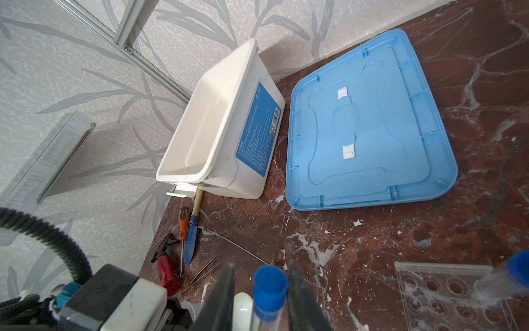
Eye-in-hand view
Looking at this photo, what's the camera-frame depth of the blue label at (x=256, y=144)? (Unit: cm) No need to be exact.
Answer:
approximately 41 cm
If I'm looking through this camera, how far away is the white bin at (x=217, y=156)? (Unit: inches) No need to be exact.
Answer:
approximately 13 in
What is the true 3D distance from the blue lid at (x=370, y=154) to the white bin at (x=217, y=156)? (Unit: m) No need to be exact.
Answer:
approximately 0.26 m
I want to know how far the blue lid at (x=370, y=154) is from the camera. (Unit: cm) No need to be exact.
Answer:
approximately 31 cm
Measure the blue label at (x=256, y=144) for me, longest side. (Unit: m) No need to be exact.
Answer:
approximately 0.18 m
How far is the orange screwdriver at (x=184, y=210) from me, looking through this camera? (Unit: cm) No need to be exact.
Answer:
approximately 60 cm
